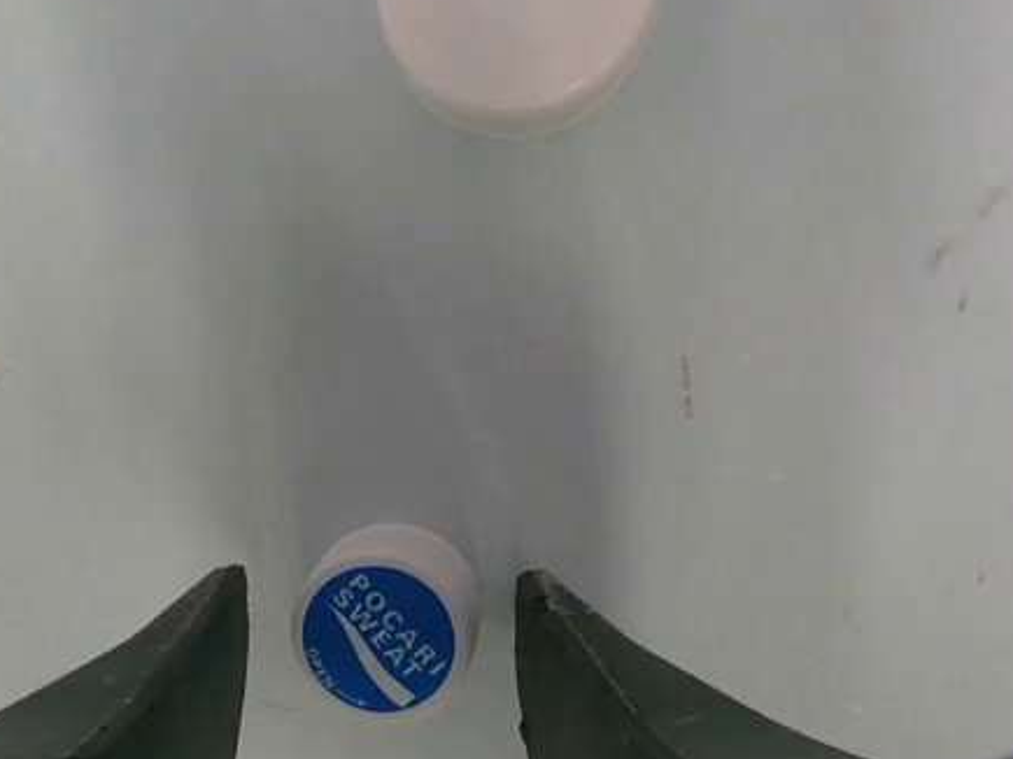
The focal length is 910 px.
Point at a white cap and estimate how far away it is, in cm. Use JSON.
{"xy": [518, 22], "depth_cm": 13.0}
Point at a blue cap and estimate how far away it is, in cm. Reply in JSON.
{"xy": [390, 627], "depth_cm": 14.3}
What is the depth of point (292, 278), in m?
0.151
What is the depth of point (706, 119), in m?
0.135
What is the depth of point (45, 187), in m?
0.156
